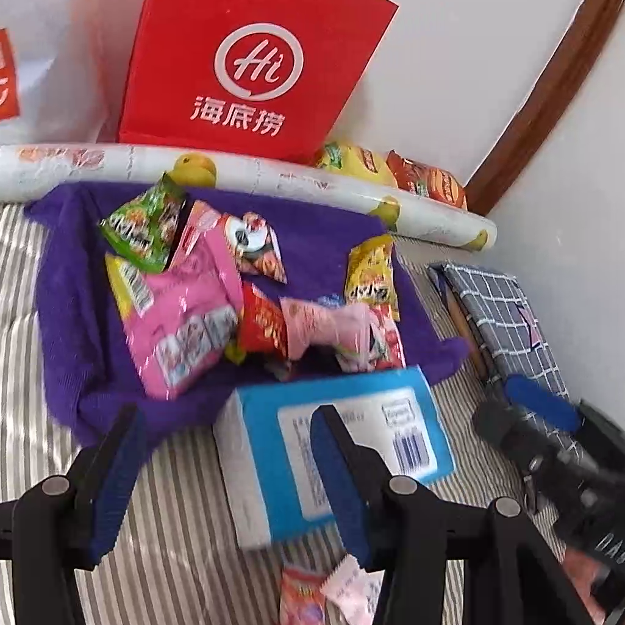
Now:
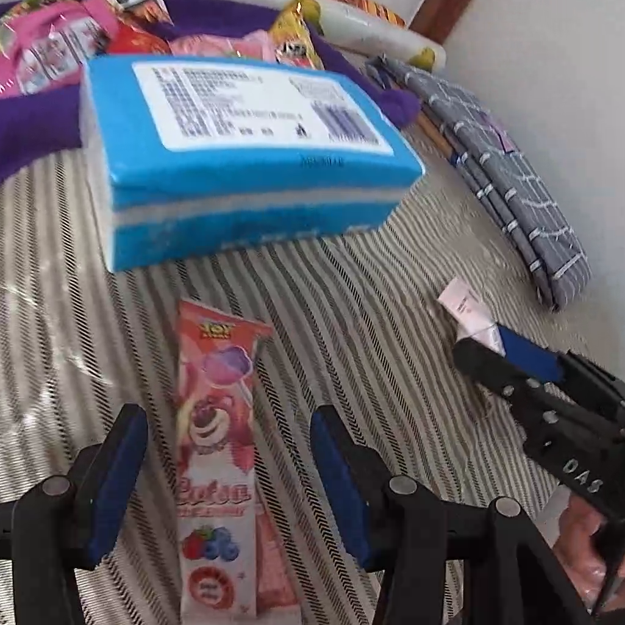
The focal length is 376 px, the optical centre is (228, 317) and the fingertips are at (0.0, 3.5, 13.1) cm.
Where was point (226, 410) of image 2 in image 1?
out of view
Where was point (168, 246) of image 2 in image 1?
[278, 532]
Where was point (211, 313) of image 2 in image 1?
[301, 575]
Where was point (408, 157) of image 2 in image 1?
[447, 463]
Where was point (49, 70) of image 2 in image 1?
[189, 357]
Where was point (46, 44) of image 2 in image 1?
[187, 329]
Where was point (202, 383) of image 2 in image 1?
[296, 622]
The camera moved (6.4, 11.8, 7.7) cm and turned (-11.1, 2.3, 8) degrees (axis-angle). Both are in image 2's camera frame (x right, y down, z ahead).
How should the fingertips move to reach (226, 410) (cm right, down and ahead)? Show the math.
In image 1: out of view, so can't triangulate
Estimated depth ≈ 11.2 cm
Right of the camera = (x − centre x) × depth ÷ focal length = (226 − 228) × 11.2 ÷ 376 = -0.1 cm
Down from the camera = (y − centre y) × depth ÷ focal length = (410 − 317) × 11.2 ÷ 376 = 2.8 cm
Offset = (right, down, depth) − fingertips = (-0.1, 2.8, 11.2) − (0.0, 3.5, 13.1) = (-0.1, -0.7, -1.9) cm
Is that point where the fingertips would close? maybe
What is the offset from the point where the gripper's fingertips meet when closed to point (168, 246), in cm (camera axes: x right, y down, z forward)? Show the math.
In image 1: (278, 532)
Lens distortion: too large to triangulate
Estimated depth ≈ 14.8 cm
Right of the camera = (x − centre x) × depth ÷ focal length = (168 − 228) × 14.8 ÷ 376 = -2.4 cm
Down from the camera = (y − centre y) × depth ÷ focal length = (246 − 317) × 14.8 ÷ 376 = -2.8 cm
Offset = (right, down, depth) − fingertips = (-2.4, -2.8, 14.8) − (0.0, 3.5, 13.1) = (-2.4, -6.3, 1.7) cm
Is that point where the fingertips would close? no
